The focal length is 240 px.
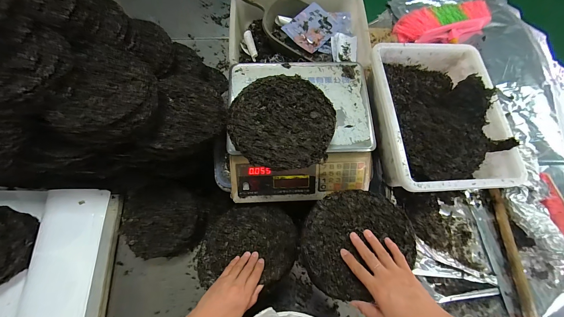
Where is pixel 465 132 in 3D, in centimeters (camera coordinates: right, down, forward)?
(44.0, -6.3, 57.2)

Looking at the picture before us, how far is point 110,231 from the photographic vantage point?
68.5 cm

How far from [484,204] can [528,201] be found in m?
0.085

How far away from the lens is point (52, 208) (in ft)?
2.204

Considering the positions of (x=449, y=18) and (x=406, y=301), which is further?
(x=449, y=18)

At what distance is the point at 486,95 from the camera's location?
0.565 m

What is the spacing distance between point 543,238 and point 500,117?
0.293 meters

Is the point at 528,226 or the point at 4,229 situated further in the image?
the point at 4,229

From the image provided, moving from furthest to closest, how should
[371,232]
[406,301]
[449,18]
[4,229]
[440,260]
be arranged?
[449,18]
[4,229]
[440,260]
[371,232]
[406,301]

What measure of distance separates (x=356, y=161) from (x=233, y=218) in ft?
1.053

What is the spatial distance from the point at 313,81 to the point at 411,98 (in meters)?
0.266

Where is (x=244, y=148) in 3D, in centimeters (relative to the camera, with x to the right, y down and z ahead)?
(-7.0, -1.8, 44.8)

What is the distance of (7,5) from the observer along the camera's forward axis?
1.338ft

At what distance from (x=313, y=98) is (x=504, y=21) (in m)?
0.824

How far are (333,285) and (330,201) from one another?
15.2 centimetres

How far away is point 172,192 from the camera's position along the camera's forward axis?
659 mm

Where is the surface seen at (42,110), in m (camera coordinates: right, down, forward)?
(-0.441, -0.088, 0.441)

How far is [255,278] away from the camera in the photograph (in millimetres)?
459

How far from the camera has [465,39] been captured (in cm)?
77.9

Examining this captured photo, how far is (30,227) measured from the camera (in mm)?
645

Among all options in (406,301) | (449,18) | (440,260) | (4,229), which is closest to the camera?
(406,301)

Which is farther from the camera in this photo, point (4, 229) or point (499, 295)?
point (4, 229)

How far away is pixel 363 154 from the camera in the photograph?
0.543 metres
